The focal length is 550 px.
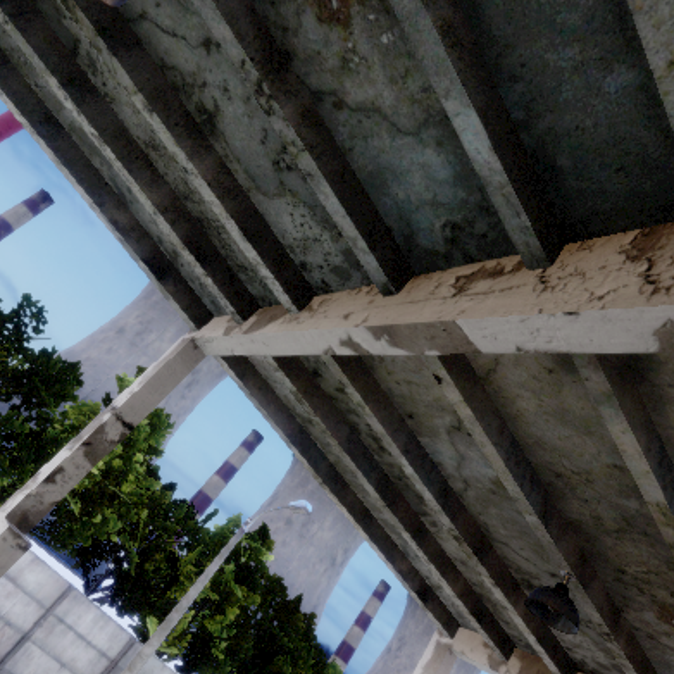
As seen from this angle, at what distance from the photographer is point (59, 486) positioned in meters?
5.80

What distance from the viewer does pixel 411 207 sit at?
4128 mm

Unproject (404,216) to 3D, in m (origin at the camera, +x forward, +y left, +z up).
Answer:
(4.22, -0.50, 0.93)

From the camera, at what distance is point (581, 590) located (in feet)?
19.9

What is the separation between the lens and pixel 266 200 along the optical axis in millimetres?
4944

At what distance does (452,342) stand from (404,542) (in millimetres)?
5774

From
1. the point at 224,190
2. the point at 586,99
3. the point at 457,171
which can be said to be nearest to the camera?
the point at 586,99

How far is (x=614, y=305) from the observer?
2.87 metres

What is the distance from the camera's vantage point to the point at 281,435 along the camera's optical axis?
7.68 m

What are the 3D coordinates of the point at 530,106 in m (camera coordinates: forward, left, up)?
(3.17, -1.10, 1.33)

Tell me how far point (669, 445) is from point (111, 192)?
603 cm

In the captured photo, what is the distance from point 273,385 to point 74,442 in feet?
8.26

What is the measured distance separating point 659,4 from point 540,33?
660mm

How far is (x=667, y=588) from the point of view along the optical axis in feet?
18.7

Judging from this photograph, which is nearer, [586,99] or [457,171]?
[586,99]

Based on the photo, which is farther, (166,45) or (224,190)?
(224,190)

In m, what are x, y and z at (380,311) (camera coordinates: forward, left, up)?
(4.37, -0.33, 0.21)

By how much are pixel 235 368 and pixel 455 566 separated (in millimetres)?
4349

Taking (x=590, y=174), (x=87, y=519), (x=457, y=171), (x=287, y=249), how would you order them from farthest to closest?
(x=87, y=519) → (x=287, y=249) → (x=457, y=171) → (x=590, y=174)

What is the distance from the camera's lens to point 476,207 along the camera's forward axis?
3826mm

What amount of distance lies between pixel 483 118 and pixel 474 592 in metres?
7.43

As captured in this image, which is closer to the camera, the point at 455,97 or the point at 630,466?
the point at 455,97

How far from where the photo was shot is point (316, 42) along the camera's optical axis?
142 inches
